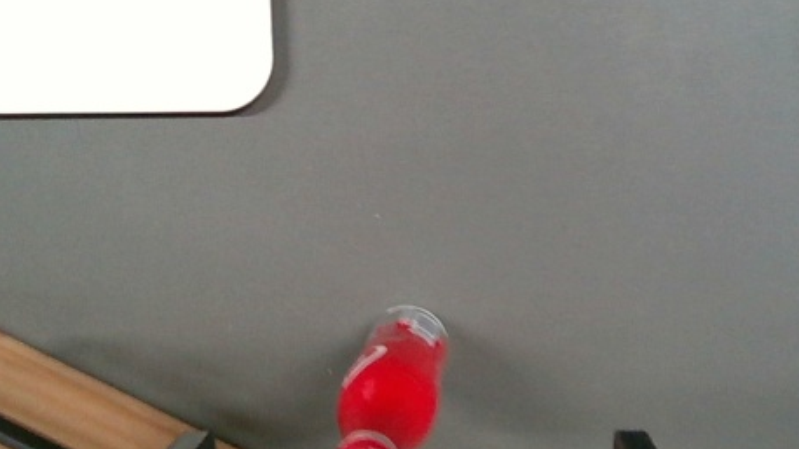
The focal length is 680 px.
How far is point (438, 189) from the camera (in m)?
0.44
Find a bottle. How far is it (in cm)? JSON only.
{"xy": [393, 386], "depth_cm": 32.8}
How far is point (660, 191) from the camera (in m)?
0.44
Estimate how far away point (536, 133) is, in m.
0.43
